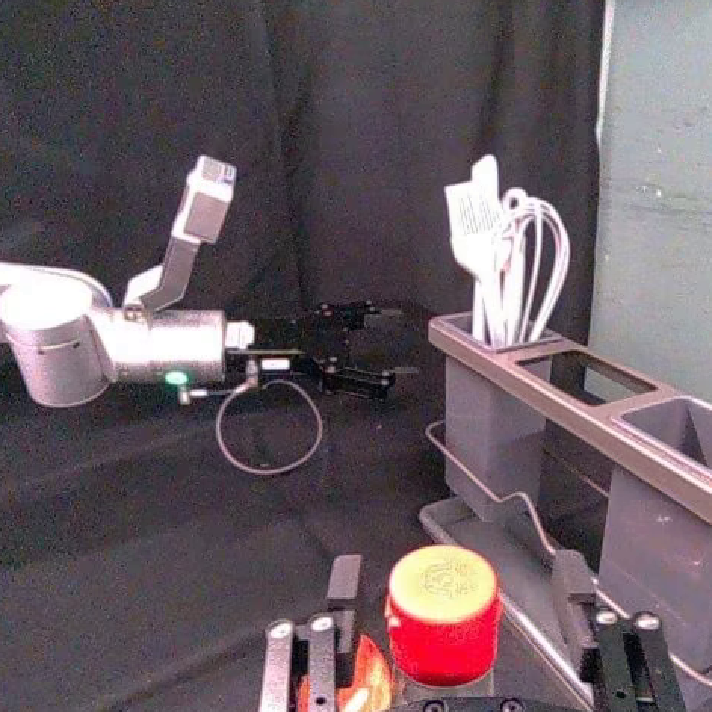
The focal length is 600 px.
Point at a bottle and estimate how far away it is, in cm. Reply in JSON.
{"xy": [443, 608], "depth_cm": 14.4}
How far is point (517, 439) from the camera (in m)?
0.37
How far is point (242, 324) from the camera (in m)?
0.48
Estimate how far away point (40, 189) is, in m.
0.77
